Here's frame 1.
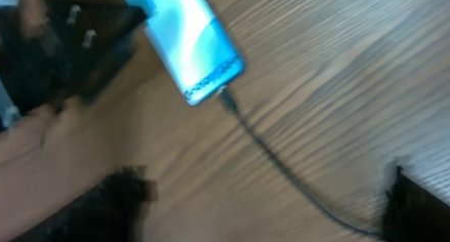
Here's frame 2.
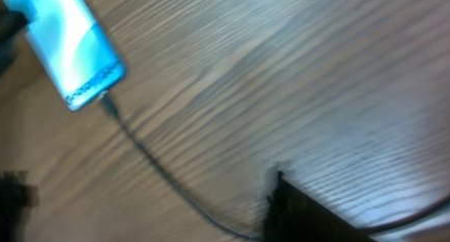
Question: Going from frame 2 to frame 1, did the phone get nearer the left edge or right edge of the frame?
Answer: right edge

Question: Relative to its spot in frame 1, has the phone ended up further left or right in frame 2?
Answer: left

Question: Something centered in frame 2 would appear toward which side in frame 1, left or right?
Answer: right

